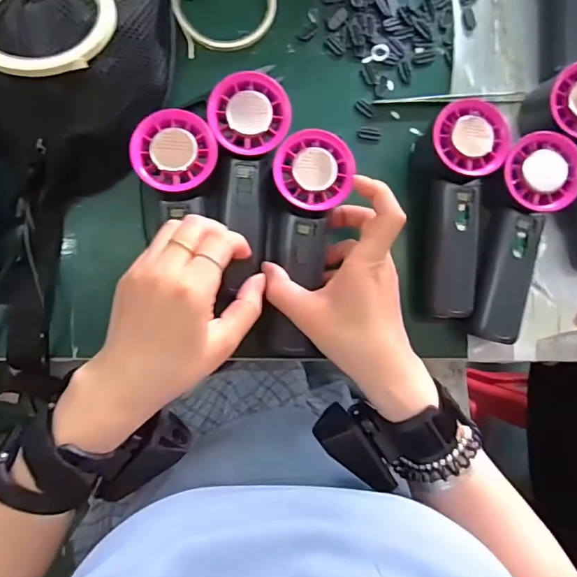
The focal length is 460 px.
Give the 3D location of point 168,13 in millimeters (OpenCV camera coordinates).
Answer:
(-95, -218, 349)

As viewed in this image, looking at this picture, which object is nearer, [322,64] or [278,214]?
[278,214]

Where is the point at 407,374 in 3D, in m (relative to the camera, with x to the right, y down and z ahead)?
(0.078, 0.055, 0.310)

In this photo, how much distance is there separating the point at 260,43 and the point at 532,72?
0.771 ft

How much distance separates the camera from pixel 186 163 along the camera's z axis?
0.311 metres

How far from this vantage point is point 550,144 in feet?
1.102

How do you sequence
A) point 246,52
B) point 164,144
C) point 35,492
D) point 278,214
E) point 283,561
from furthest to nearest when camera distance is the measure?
1. point 246,52
2. point 278,214
3. point 164,144
4. point 35,492
5. point 283,561

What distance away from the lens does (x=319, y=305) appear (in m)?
0.310

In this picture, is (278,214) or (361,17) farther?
(361,17)

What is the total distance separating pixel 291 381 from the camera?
0.425m

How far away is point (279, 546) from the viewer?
228 millimetres

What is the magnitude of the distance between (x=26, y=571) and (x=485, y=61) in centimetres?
51.0

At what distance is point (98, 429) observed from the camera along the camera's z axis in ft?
0.876

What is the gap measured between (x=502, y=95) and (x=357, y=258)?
0.727ft

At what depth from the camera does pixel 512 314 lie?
1.167 ft

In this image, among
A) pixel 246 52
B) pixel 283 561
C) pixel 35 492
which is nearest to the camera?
pixel 283 561

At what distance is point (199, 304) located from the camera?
264 mm

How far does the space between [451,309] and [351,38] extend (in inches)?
9.39

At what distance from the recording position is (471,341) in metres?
0.379

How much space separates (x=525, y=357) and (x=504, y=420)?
0.626 metres

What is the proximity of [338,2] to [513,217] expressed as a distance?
23.1 centimetres

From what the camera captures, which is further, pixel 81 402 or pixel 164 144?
pixel 164 144

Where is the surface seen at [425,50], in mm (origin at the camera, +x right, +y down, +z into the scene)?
(118, -206, 388)
